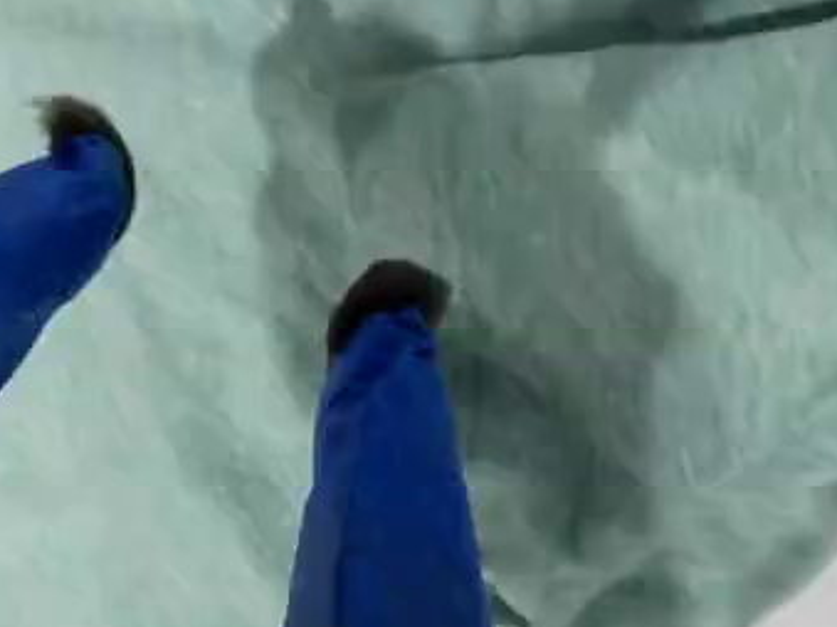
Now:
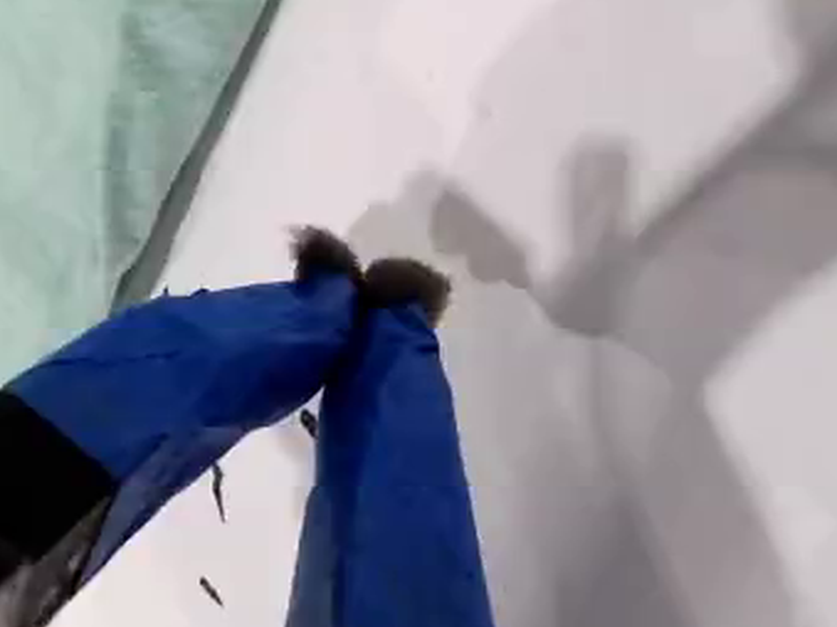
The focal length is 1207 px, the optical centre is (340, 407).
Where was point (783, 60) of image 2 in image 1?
out of view
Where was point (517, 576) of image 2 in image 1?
out of view
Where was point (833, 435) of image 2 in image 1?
out of view
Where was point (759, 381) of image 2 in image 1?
out of view
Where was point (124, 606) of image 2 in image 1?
out of view
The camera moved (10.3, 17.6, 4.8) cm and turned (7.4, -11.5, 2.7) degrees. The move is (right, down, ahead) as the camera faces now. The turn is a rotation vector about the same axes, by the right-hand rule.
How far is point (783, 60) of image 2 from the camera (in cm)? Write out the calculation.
Match in image 1: out of view, so can't triangulate
Estimated depth ≈ 13.9 cm
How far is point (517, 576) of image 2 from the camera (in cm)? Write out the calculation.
Match in image 1: out of view, so can't triangulate
Estimated depth ≈ 18.3 cm
